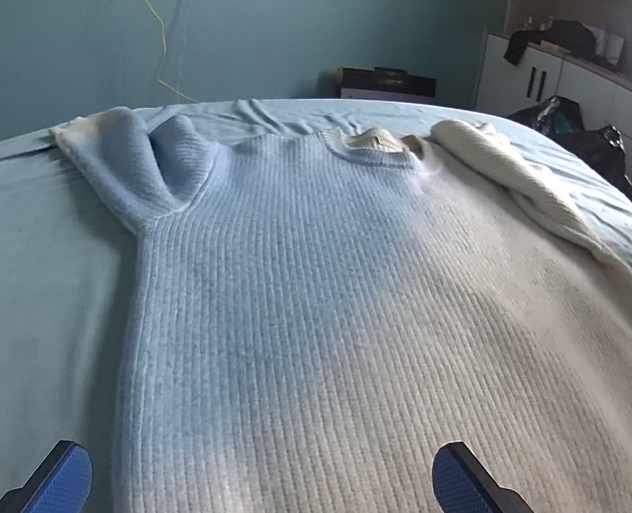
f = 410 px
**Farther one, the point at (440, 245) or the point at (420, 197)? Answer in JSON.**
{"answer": "point at (420, 197)"}

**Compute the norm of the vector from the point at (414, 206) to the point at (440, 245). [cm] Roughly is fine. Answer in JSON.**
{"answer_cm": 8}

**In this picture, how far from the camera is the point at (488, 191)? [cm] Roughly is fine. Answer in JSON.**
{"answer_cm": 57}

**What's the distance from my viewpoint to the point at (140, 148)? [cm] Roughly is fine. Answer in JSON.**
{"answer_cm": 51}

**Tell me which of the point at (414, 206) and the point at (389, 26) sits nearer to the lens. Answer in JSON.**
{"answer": "point at (414, 206)"}

